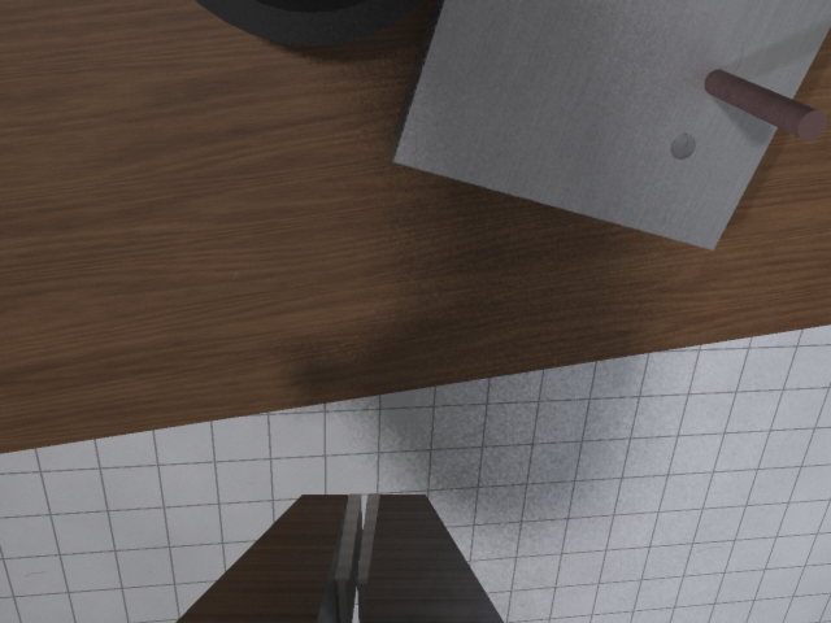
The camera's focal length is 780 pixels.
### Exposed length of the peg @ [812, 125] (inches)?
2 in.

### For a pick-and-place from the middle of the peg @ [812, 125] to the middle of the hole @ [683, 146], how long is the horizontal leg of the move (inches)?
1 in.

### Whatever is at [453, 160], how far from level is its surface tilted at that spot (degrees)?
0°.

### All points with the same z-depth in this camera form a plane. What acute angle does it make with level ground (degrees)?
30°.

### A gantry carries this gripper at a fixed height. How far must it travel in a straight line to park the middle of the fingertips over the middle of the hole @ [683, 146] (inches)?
5 in.

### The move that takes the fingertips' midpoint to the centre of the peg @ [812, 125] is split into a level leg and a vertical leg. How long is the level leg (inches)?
6 in.

